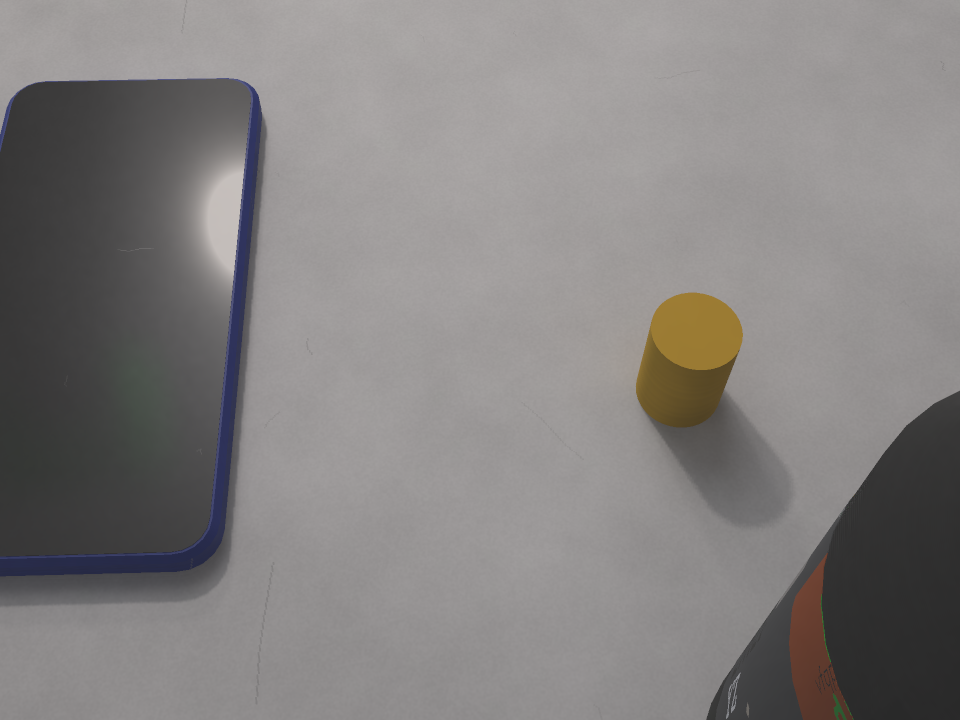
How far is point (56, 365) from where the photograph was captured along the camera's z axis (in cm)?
26.9

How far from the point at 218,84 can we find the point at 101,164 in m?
0.04

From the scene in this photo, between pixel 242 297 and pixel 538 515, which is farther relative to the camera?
pixel 242 297

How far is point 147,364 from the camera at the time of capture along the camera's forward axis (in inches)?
10.61

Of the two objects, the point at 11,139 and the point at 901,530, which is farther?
the point at 11,139

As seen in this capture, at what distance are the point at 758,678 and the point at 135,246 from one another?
185mm

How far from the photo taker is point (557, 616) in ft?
0.81

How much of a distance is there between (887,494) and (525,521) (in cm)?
12.7

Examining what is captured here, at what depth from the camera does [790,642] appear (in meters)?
0.17

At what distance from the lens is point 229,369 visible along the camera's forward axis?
0.27m

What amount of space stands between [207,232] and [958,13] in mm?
232

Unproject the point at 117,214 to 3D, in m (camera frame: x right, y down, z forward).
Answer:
(-0.093, -0.037, 0.292)

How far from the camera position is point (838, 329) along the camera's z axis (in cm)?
28.6

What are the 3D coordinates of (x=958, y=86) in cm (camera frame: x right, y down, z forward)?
(13.8, -7.9, 32.8)

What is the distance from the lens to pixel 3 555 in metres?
0.24

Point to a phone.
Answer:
(121, 319)

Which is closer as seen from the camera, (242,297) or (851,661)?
(851,661)

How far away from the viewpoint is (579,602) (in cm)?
24.9
